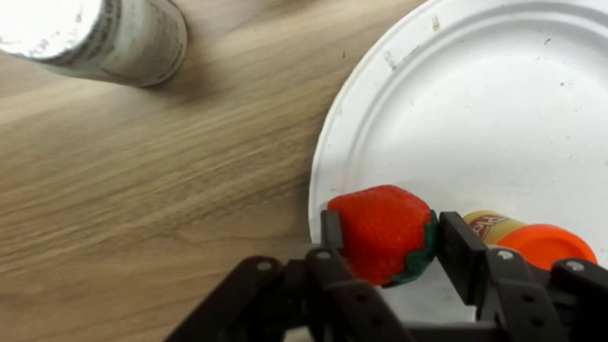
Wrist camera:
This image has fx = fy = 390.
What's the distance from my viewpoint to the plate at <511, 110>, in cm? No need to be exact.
I'd estimate 20 centimetres.
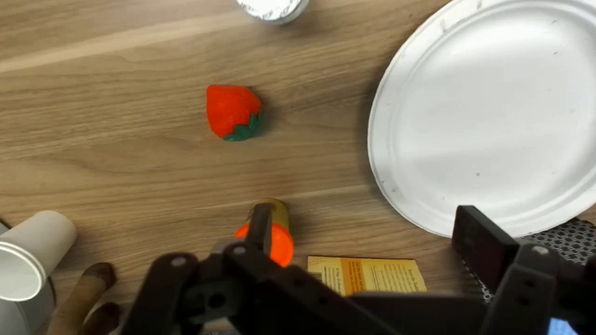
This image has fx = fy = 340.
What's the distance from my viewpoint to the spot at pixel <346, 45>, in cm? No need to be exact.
I'd estimate 26 centimetres.
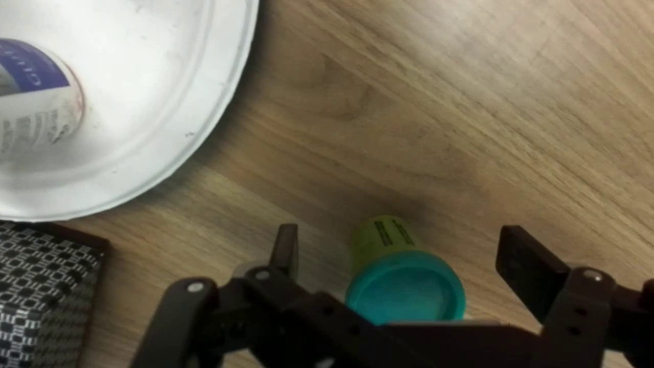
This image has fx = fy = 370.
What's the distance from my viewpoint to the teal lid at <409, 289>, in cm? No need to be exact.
I'd estimate 16 centimetres.
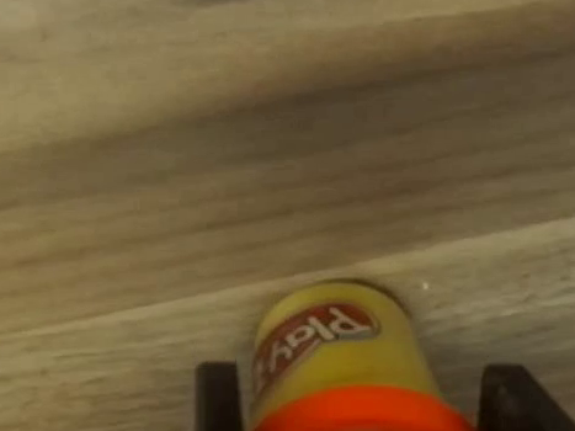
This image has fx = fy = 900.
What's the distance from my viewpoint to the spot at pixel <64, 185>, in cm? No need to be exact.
I'd estimate 20 centimetres.
